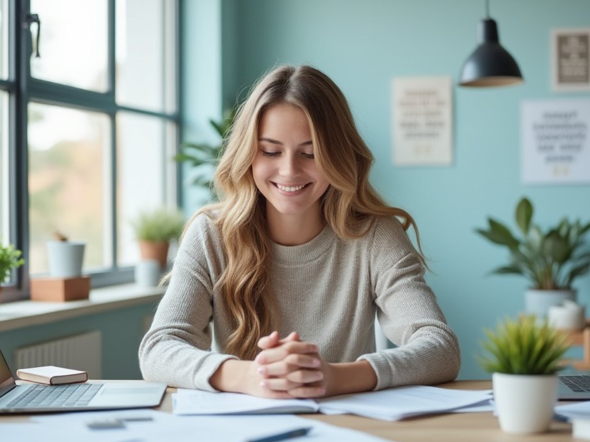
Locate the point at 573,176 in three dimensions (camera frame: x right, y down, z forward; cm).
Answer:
(152, -24, 434)

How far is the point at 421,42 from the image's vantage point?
14.7 ft

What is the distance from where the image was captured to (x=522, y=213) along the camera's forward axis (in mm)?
4033

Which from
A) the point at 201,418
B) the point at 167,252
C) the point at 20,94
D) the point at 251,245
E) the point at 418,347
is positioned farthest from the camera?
the point at 167,252

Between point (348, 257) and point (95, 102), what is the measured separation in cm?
213

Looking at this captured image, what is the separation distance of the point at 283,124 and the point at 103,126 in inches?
86.3

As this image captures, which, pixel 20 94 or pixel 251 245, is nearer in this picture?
pixel 251 245

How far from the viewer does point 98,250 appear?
3852mm

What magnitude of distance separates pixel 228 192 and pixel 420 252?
1.71 ft

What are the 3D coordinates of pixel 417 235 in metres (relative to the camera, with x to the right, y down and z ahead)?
(0.32, 0.04, 2.04)

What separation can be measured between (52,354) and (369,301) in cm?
147

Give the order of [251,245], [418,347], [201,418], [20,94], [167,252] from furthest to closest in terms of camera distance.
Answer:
1. [167,252]
2. [20,94]
3. [251,245]
4. [418,347]
5. [201,418]

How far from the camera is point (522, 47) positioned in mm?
4383

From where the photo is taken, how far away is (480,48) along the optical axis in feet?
11.7

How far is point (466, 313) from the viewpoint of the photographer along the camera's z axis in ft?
14.5

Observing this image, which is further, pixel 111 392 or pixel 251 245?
pixel 251 245

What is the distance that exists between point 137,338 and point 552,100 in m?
2.56

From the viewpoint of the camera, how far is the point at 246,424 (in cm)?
120

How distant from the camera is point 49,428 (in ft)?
3.94

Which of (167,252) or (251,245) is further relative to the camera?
(167,252)

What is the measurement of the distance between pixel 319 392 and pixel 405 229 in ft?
2.47

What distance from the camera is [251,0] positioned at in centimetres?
468

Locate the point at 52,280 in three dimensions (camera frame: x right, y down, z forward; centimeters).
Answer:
(-95, 23, 310)
